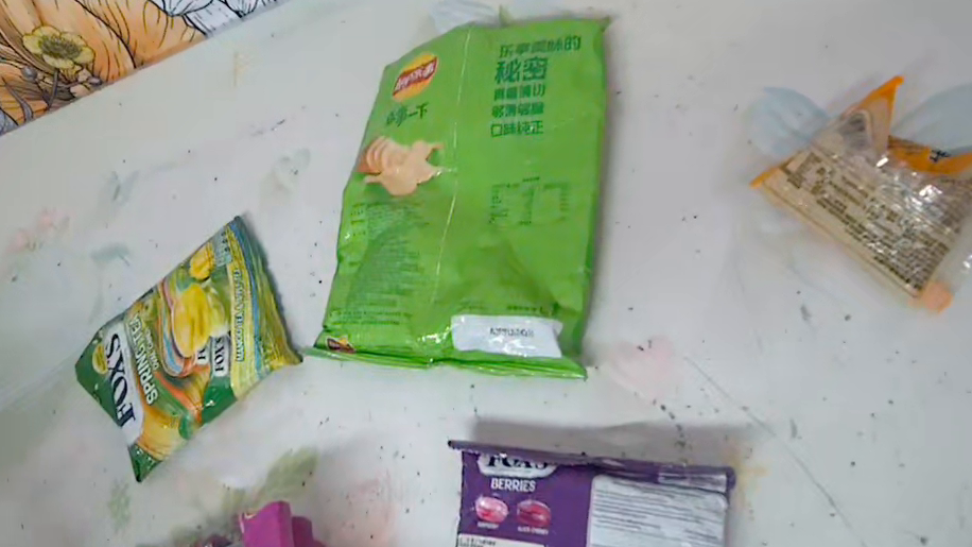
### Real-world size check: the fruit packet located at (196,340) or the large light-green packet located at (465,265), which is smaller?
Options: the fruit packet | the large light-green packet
the fruit packet

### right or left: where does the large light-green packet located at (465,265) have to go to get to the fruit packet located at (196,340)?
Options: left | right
left

